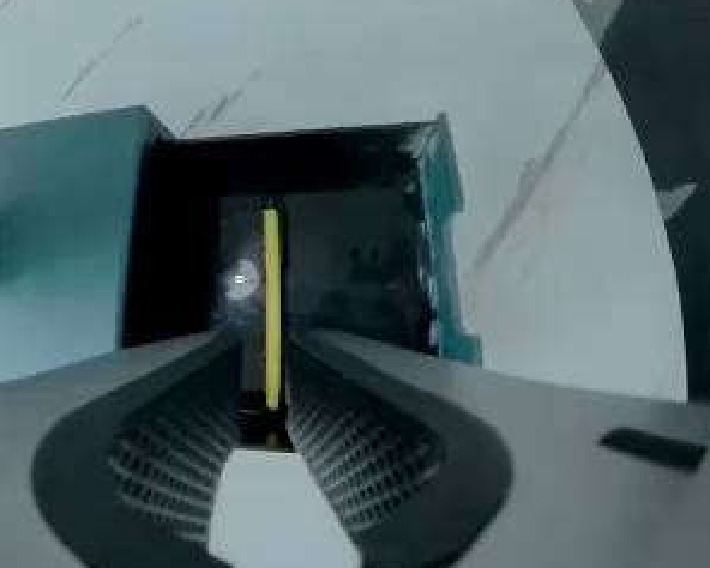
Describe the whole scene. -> A gripper with two dark, ribbed fingers reaches toward an open teal container with a dark interior. A narrow yellow item is upright in the view between the fingertips and the container. The container rests on a pale surface with grey, marble-like streaks, and a darker area is visible beyond its edge.
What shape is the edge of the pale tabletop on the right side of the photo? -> Curved, like part of a circle
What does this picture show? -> It shows a close-up view from a gripper working over an open container on a light table.
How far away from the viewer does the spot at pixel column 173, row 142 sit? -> 5.4 inches.
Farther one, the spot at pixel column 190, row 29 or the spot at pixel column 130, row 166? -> The spot at pixel column 190, row 29.
